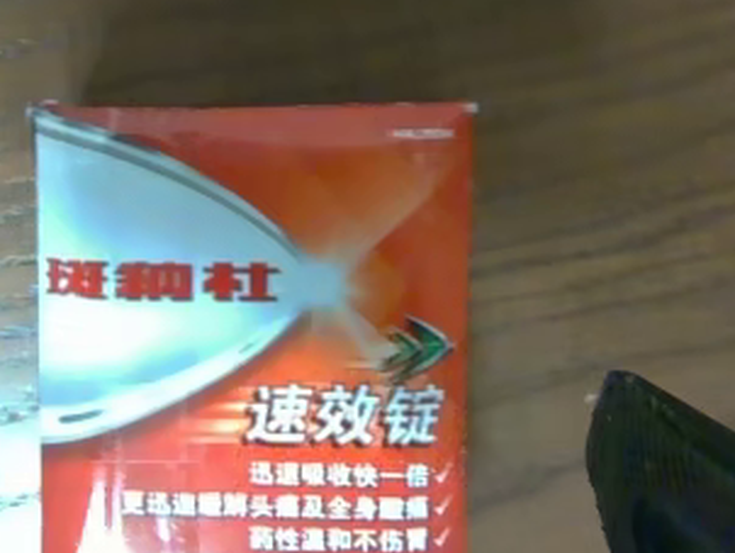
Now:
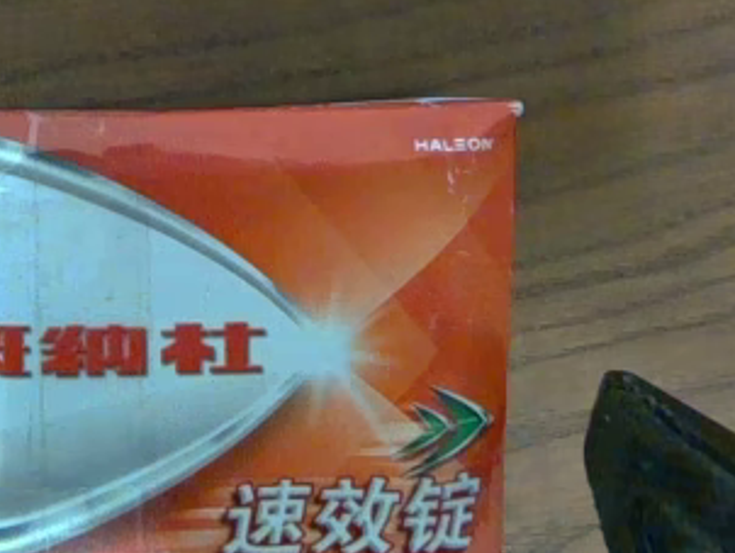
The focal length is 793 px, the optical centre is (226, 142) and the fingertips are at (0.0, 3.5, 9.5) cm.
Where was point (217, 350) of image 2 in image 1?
[244, 283]
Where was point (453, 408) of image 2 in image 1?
[421, 333]
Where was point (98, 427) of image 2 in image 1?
[155, 338]
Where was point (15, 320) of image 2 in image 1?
[97, 257]
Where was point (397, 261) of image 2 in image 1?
[379, 220]
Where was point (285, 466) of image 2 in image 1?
[293, 373]
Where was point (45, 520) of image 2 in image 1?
[114, 407]
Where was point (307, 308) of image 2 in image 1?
[311, 254]
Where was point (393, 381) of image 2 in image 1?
[374, 310]
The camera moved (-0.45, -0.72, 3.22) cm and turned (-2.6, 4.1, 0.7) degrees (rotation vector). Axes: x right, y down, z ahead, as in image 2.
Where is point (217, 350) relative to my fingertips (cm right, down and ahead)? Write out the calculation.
Same point in image 1: (244, 283)
Lens distortion: small
Without the rotation = (244, 283) rotated by (2.6, -4.1, -0.7) degrees = (189, 246)
Disparity in y = 246 − 350 = -104 px
Pixels from centre = 246 − 142 = 104 px
Depth = (focal length × move down − pixels from centre × move ahead) / disparity = (793 × (-0.72) − 104 × 3.22) / (-104) = (-570.96 − 334.88) / (-104) = -905.84 / (-104) = 8.7 cm
Right of the camera = (x − centre x) × depth / focal length = (217 − 226) × 8.7 / 793 = -0.1 cm
Down from the camera = (y − centre y) × depth / focal length = (350 − 142) × 8.7 / 793 = 2.3 cm
From the fingertips = (right, down, depth) − fingertips = (-0.1, 2.3, 8.7) − (0.0, 3.5, 9.5) = (-0.1, -1.2, -0.8) cm
Would the fingertips close on that exact spot? maybe
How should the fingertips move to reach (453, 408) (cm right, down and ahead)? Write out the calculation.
Same point in image 1: (421, 333)
Lens distortion: small
Without the rotation = (421, 333) rotated by (2.6, -4.1, -0.7) degrees = (362, 291)
Disparity in y = 291 − 408 = -117 px
Pixels from centre = 291 − 142 = 149 px
Depth = (focal length × move down − pixels from centre × move ahead) / disparity = (793 × (-0.72) − 149 × 3.22) / (-117) = (-570.96 − 479.78) / (-117) = -1050.74 / (-117) = 9.0 cm
Right of the camera = (x − centre x) × depth / focal length = (453 − 226) × 9.0 / 793 = 2.6 cm
Down from the camera = (y − centre y) × depth / focal length = (408 − 142) × 9.0 / 793 = 3.0 cm
From the fingertips = (right, down, depth) − fingertips = (2.6, 3.0, 9.0) − (0.0, 3.5, 9.5) = (2.6, -0.5, -0.5) cm
Would the fingertips close on that exact spot? maybe
